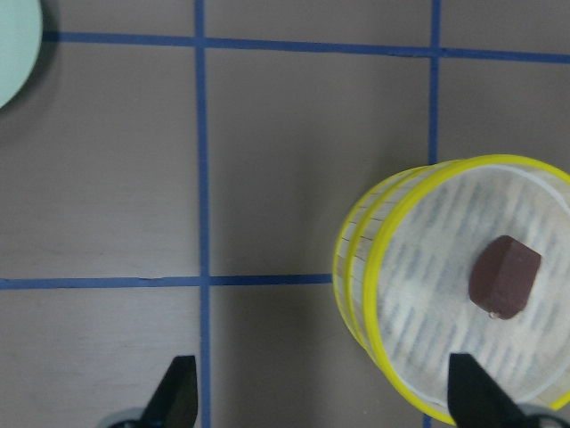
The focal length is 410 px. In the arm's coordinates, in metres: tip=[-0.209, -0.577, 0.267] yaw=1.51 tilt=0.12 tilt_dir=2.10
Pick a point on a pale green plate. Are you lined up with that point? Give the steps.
Pale green plate: pixel (20, 15)
Going straight down, the gripper lands at: (273, 261)
Error right in the image ~ -0.234 m
Error up in the image ~ 0.239 m
Image right, in the arm's axes = (cos(yaw), sin(yaw)) = (cos(1.51), sin(1.51)) = (0.061, 0.998)
Image up, in the arm's axes = (-sin(yaw), cos(yaw)) = (-0.998, 0.061)
Move = error right * image right + error up * image up = -0.234 * (0.061, 0.998) + 0.239 * (-0.998, 0.061) = (-0.253, -0.219) m
Target = tip + move = (-0.209, -0.577) + (-0.253, -0.219) = (-0.462, -0.796) m
Length of the move = sqrt((-0.253)**2 + (-0.219)**2) = 0.335 m
Lined up (within 0.02 m)? 0.335 >= 0.02, so no
